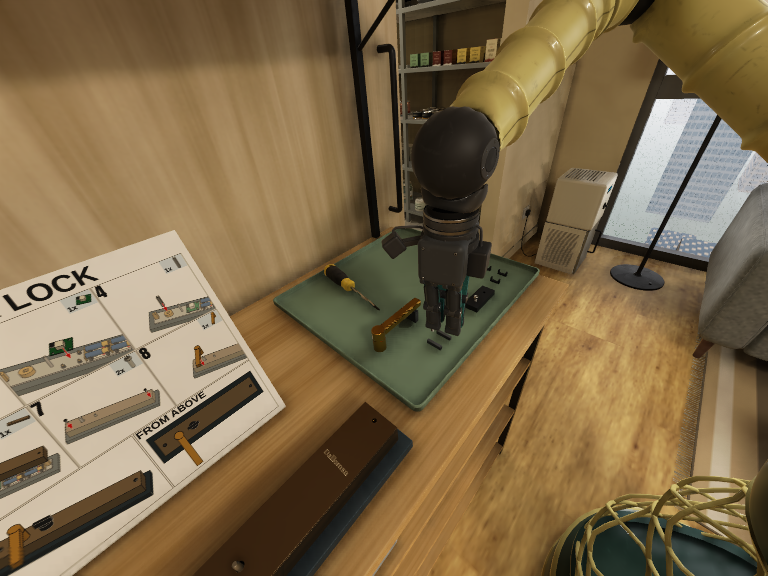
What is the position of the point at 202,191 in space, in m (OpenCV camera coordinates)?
(-0.337, -0.179, 0.555)

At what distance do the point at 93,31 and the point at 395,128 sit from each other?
0.58 m

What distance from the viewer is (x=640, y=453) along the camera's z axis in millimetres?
1102

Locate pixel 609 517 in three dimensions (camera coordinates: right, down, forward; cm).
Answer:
(58.9, 59.9, 78.0)

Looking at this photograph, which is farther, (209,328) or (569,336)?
(569,336)

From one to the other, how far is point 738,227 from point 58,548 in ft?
7.92

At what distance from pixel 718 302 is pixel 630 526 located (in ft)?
3.40

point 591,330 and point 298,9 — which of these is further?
point 591,330

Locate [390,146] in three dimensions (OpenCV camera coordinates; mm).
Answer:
(19, -408, 862)

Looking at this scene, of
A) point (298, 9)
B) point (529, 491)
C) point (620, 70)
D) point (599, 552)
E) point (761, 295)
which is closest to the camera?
point (298, 9)

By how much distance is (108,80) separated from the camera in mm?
420

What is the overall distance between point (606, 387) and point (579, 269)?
97.0 centimetres

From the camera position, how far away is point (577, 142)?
79.12 inches

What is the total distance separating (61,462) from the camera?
1.072 feet

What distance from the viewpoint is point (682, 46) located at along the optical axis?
1.345ft

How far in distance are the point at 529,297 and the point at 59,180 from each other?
0.81 meters

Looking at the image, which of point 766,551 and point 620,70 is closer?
point 766,551

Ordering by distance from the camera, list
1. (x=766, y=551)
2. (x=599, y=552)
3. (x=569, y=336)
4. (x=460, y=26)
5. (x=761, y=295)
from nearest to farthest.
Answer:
(x=766, y=551) → (x=599, y=552) → (x=761, y=295) → (x=569, y=336) → (x=460, y=26)

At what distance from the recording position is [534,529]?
0.95m

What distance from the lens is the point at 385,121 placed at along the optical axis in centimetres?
81.5

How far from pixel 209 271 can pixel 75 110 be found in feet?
0.99

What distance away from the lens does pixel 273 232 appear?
27.17 inches

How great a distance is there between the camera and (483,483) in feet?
3.50
